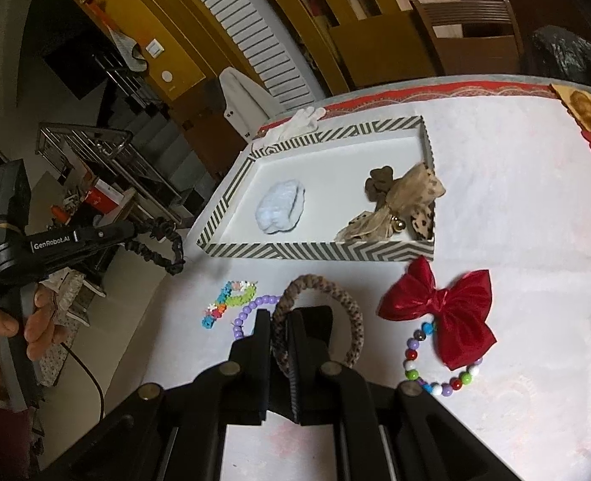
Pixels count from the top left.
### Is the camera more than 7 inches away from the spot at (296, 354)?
no

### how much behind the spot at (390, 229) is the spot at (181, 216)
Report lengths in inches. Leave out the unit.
80.9

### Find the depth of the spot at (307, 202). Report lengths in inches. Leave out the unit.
14.7

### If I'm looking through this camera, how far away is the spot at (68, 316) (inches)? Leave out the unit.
83.5

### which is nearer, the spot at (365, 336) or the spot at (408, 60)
spot at (365, 336)

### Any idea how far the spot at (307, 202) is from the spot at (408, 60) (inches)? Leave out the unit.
31.8

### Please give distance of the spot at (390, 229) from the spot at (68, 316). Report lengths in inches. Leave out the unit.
137.5

